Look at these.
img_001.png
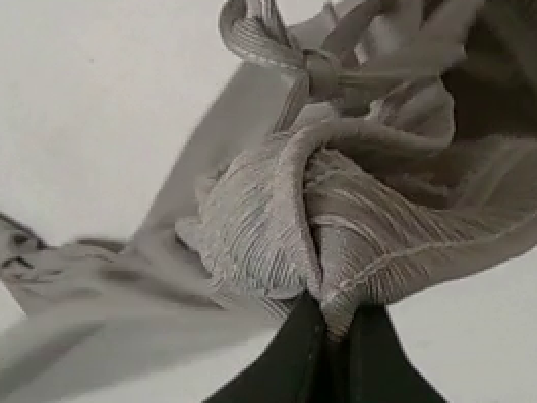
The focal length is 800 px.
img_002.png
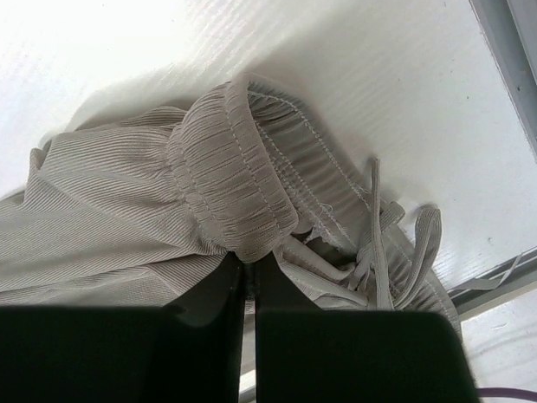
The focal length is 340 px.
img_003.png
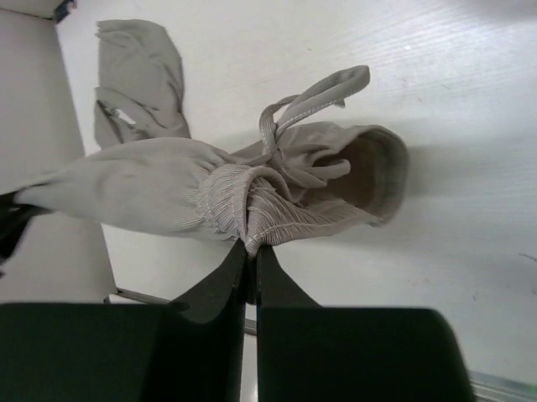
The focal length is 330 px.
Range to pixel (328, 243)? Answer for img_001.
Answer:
14.0 centimetres
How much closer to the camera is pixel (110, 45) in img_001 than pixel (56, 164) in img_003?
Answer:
35.5 centimetres
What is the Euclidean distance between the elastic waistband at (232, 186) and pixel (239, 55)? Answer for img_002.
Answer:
5.6 centimetres
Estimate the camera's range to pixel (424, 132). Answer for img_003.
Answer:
35.5 centimetres
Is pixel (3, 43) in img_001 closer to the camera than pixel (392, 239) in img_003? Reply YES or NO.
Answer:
NO
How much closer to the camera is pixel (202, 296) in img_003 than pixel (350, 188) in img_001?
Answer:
6.5 centimetres
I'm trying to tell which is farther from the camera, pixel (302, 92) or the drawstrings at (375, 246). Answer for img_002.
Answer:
The drawstrings at (375, 246)
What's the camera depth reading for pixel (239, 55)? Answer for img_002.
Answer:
14.1 centimetres
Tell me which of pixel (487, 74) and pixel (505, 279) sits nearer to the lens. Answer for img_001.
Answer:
Pixel (487, 74)
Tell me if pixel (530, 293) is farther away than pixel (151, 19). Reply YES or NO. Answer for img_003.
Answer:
NO
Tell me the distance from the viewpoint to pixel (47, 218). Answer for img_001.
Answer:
62.2 centimetres
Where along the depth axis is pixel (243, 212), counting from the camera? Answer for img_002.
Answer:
12.8 centimetres
